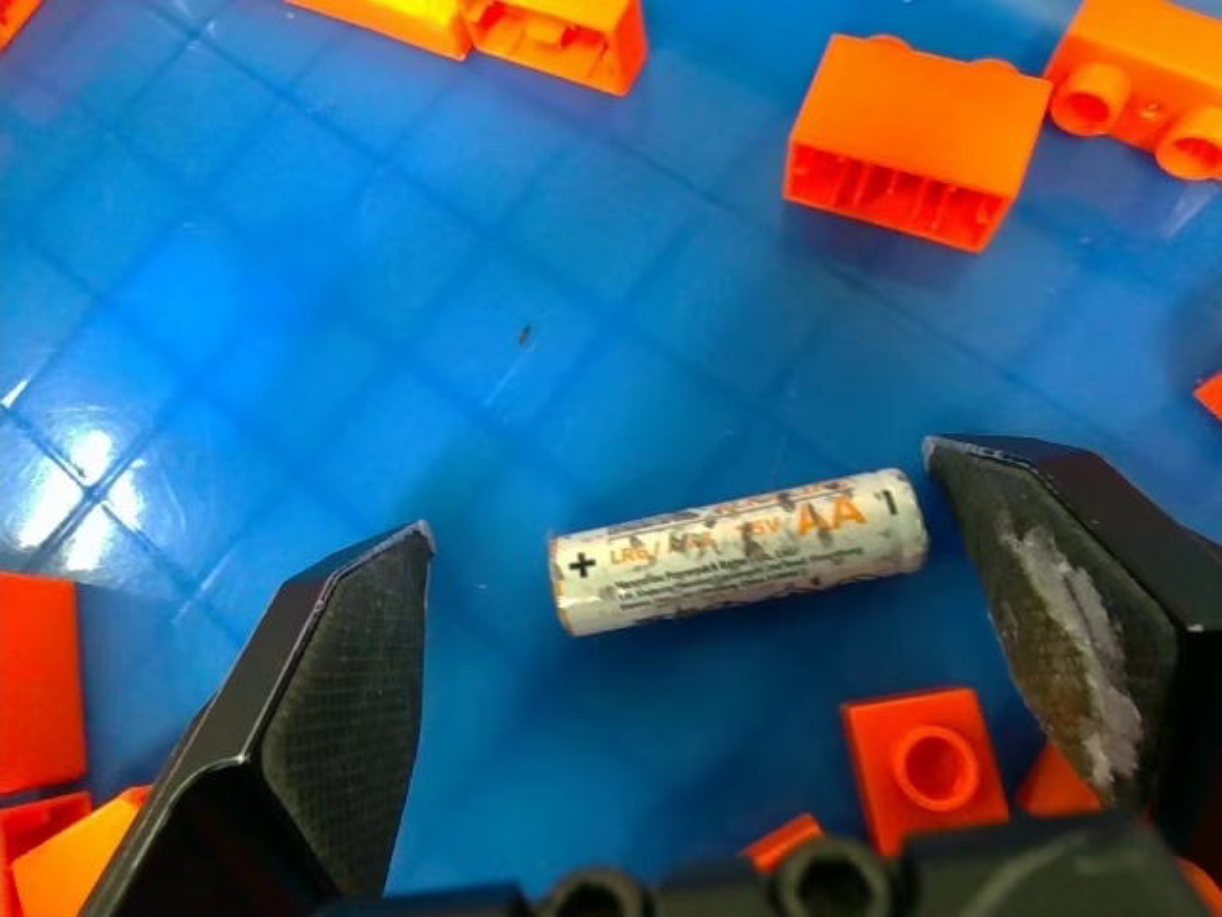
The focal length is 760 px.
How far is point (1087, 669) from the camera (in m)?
0.071
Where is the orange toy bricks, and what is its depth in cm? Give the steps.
Position in the image: (904, 140)
Edge pixels: (805, 104), (1025, 168)
Size in pixels = sqrt((1025 - 805)^2 + (168 - 104)^2) = 229 px
True size: about 3.1 cm
Depth = focal length * true size / size in pixels = 760 * 3.1 / 229 = 10.3 cm
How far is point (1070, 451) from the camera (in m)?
0.080
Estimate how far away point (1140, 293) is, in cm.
11.4
